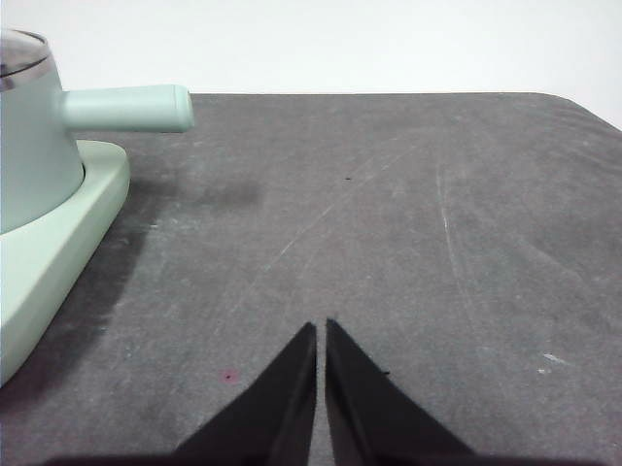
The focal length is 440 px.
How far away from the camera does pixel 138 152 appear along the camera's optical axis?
0.492m

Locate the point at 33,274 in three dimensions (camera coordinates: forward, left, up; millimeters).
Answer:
(234, 152, -23)

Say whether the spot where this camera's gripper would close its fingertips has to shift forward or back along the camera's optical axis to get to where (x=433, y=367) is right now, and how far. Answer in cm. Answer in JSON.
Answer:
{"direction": "forward", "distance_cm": 13.3}

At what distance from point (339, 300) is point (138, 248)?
0.165 meters

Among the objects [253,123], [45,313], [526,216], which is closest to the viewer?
[45,313]

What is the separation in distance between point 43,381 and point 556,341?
302 mm

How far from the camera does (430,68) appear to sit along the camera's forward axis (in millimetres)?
683

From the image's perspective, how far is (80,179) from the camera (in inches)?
12.27

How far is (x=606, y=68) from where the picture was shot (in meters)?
0.699

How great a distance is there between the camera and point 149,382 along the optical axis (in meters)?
0.243

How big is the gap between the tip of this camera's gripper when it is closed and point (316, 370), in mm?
12

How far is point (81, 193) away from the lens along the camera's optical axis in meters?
0.305

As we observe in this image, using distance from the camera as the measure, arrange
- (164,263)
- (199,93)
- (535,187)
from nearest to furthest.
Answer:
(164,263) < (535,187) < (199,93)

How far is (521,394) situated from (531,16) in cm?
61.1

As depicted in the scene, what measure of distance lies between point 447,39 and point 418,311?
1.700 ft

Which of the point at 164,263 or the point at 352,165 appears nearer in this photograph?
the point at 164,263

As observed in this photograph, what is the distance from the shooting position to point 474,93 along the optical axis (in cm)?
71.2

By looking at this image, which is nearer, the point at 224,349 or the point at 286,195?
the point at 224,349

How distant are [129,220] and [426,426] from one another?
13.96 inches

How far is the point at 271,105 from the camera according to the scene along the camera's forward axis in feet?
2.101

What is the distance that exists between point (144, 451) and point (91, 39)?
0.620m

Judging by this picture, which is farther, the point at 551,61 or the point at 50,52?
the point at 551,61

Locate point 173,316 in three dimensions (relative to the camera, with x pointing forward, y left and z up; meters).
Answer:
(0.284, 0.094, -0.055)

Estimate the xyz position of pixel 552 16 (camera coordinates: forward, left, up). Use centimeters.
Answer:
(65.2, -34.7, 31.9)

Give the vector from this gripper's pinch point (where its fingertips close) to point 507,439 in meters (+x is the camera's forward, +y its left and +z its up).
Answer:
(0.097, -0.094, -0.075)

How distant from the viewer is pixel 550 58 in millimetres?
685

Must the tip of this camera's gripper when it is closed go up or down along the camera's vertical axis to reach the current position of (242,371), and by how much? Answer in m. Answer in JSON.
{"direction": "down", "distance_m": 0.050}
